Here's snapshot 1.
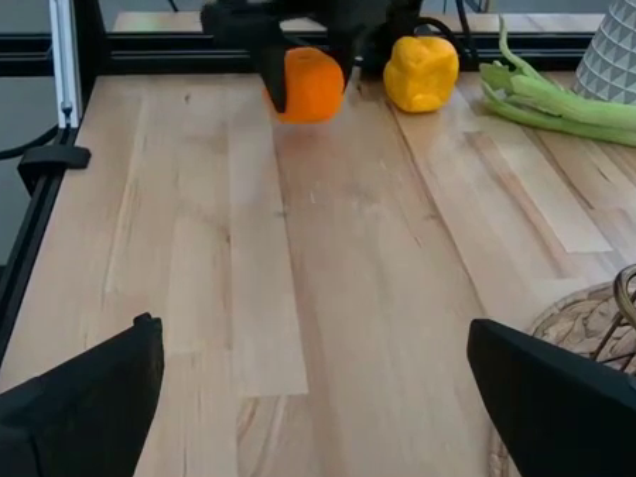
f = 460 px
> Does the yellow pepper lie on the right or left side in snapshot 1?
right
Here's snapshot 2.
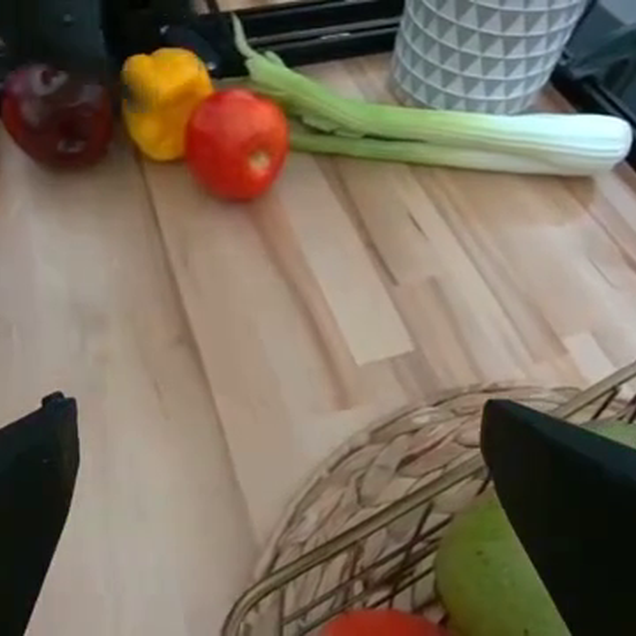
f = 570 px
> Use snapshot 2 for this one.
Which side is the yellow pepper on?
left
